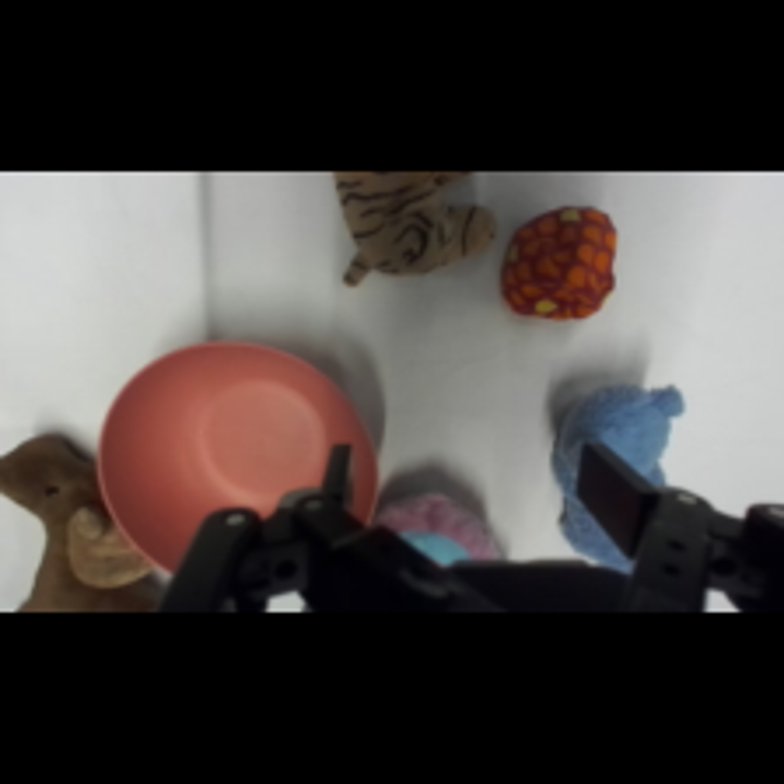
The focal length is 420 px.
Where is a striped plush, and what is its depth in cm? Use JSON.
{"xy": [407, 225], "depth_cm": 21.8}
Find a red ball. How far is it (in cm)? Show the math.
Pixel: (561, 264)
Opposite edges: (558, 211), (558, 320)
Apparent size = 320 - 211 = 109 px
Real size ≈ 6.4 cm
Depth = focal length × real size / apparent size = 420 × 6.4 / 109 = 24.7 cm
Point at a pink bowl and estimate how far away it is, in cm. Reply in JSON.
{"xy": [229, 446], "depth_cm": 31.8}
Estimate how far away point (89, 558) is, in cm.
28.7
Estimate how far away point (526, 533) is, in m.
0.35
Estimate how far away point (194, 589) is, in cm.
8.1
